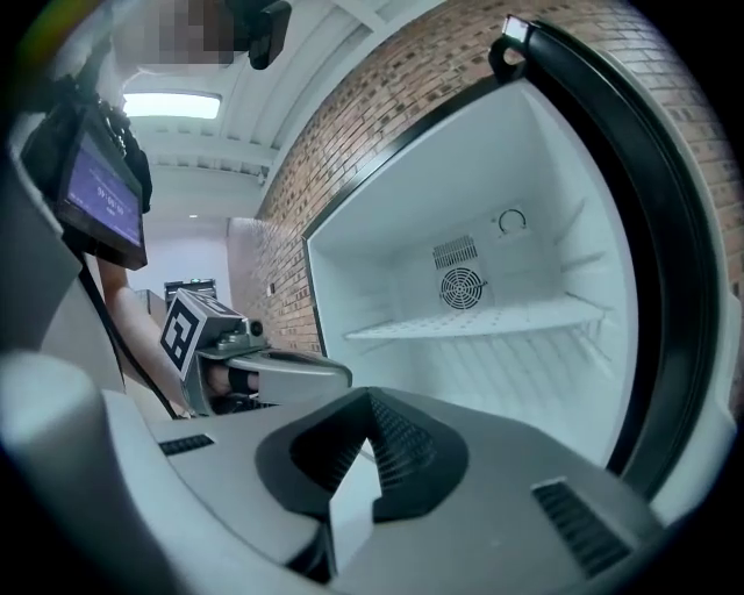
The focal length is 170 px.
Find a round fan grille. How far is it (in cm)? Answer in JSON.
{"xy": [462, 286], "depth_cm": 31.6}
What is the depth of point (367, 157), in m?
0.61
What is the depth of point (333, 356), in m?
0.31
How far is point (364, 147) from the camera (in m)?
0.61
